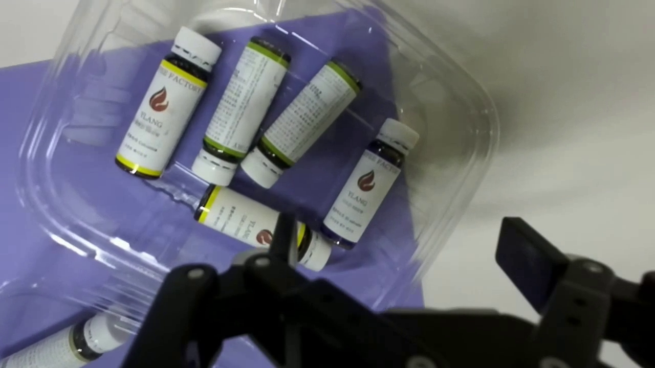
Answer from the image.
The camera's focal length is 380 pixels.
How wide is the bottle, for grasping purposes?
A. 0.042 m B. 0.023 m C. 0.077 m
B
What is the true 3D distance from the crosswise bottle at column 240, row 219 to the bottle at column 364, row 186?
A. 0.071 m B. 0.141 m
A
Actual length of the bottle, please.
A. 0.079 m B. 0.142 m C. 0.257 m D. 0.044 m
A
